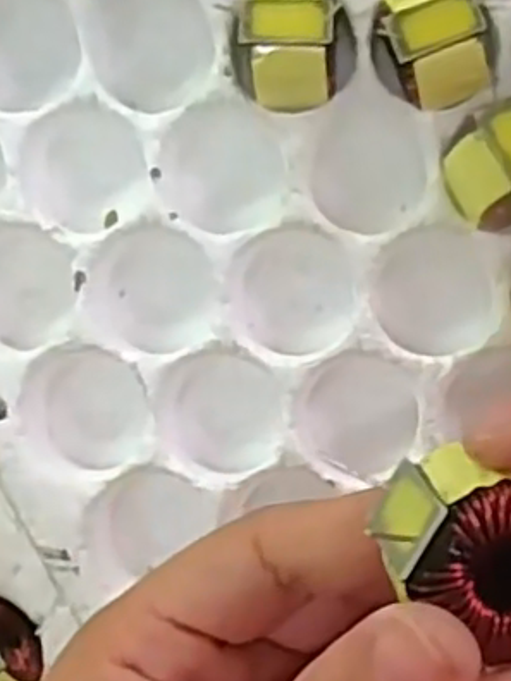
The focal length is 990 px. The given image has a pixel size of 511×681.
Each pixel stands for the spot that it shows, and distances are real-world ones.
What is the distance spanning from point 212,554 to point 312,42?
143mm

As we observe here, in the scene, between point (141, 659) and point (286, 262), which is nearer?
point (141, 659)

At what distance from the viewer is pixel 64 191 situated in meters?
0.296

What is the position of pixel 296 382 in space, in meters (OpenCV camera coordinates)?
(0.011, 0.012, 0.269)

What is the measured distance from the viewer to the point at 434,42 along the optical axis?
0.832 ft

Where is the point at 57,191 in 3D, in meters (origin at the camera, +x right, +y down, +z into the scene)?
(-0.056, -0.042, 0.296)

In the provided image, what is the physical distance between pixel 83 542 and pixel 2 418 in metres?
0.040

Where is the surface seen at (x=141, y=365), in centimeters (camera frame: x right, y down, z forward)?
(-3.0, 0.7, 27.4)

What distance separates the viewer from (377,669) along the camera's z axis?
13.5 cm

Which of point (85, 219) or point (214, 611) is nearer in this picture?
point (214, 611)

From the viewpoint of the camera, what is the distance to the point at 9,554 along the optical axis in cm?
27.5

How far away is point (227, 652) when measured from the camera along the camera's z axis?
0.570 ft

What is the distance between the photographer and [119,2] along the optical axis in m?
0.287

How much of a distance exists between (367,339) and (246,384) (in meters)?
0.036

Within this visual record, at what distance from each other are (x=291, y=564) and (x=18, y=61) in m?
0.188

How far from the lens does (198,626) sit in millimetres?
169

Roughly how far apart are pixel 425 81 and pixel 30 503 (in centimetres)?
15.4

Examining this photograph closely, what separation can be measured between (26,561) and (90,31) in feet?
0.478

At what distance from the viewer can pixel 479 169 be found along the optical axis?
0.838ft

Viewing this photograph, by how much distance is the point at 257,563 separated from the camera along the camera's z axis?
17.0 centimetres

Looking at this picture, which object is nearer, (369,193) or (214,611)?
(214,611)
